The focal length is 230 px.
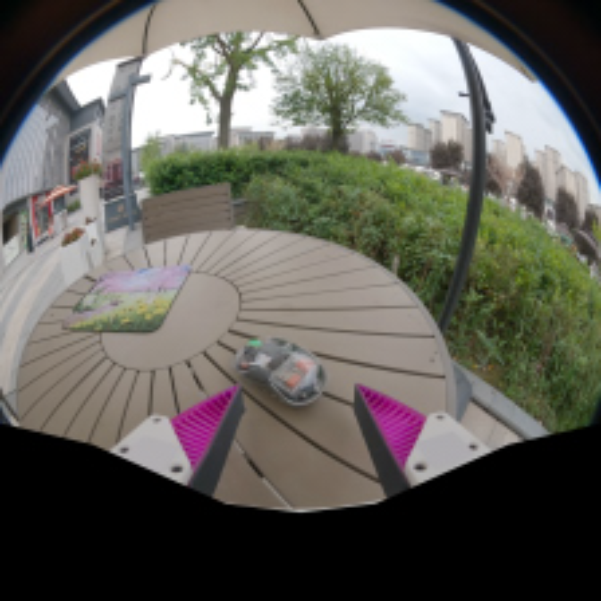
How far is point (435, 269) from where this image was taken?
4.423ft

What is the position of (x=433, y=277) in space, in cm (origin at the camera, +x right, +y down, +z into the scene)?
(88.0, -14.6, 138.2)

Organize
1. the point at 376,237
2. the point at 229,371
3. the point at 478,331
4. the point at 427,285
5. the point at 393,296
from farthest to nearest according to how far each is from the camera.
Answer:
the point at 376,237
the point at 427,285
the point at 478,331
the point at 393,296
the point at 229,371

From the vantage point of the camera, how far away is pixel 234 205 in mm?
3301

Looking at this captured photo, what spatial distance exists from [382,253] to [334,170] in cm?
170.0

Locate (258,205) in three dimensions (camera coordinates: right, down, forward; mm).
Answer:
(-533, -1199, 2788)

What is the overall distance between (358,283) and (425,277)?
129.2 centimetres

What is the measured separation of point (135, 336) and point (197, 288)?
14.8 cm

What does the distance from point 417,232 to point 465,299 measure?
24.21 inches

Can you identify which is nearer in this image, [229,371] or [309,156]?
[229,371]

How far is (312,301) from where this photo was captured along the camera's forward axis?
0.367 metres

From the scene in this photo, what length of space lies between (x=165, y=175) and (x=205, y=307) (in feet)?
11.178

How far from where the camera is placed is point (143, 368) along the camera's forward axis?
0.765ft

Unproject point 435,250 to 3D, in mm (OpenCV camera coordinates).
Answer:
(887, -321, 1337)

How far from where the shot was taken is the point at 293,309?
348 mm

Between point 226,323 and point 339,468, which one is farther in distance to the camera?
point 226,323

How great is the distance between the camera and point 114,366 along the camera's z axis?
0.225 metres

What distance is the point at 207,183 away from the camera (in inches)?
122.13

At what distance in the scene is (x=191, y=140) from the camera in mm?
3823

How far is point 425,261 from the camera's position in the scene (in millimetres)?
1436

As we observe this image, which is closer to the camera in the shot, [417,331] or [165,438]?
[165,438]

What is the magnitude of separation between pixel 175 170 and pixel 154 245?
3052 mm

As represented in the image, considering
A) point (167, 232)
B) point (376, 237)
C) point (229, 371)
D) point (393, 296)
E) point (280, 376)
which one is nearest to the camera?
point (280, 376)
